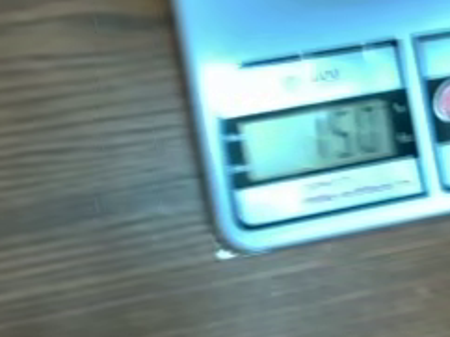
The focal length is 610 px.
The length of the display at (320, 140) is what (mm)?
~53 mm
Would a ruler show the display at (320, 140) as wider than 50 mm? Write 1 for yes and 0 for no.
0
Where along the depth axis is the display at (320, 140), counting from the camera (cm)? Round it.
~21 cm
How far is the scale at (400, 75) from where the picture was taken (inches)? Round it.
~8 in
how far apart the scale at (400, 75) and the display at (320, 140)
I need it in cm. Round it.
~4 cm
